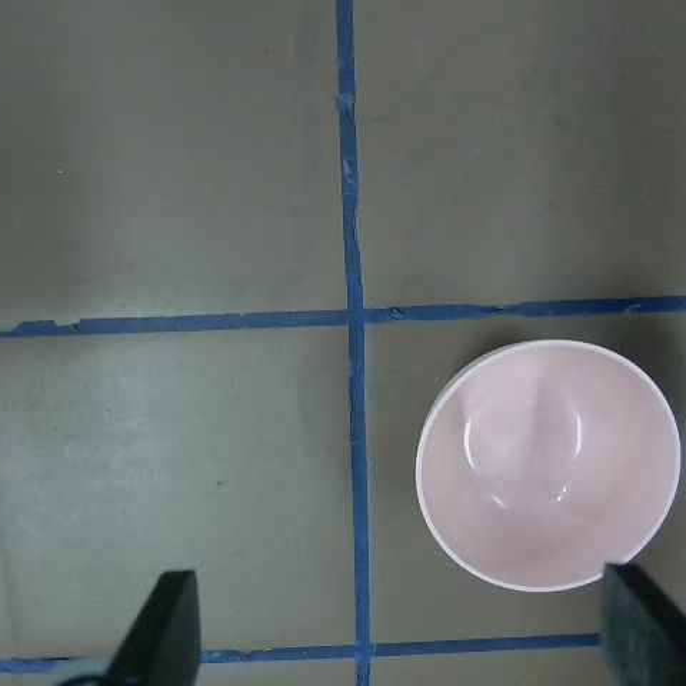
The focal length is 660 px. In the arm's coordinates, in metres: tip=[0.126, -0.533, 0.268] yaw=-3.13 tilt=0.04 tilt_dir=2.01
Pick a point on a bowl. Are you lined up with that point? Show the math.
Bowl: pixel (548, 458)
Where the gripper would land: (359, 380)
Error right in the image ≈ 0.123 m
Error up in the image ≈ -0.055 m
Image right, in the arm's axes = (cos(yaw), sin(yaw)) = (cos(-3.13), sin(-3.13)) = (-1.000, -0.012)
Image up, in the arm's axes = (-sin(yaw), cos(yaw)) = (0.012, -1.000)
Move = error right · image right + error up · image up = 0.123 · (-1.000, -0.012) + (-0.055) · (0.012, -1.000) = (-0.124, 0.054) m
Goal = tip + move = (0.126, -0.533) + (-0.124, 0.054) = (0.002, -0.479) m
Distance to move = √((-0.124)² + 0.054²) = 0.135 m
Lined up (within 0.02 m)? 0.135 ≥ 0.02, so no
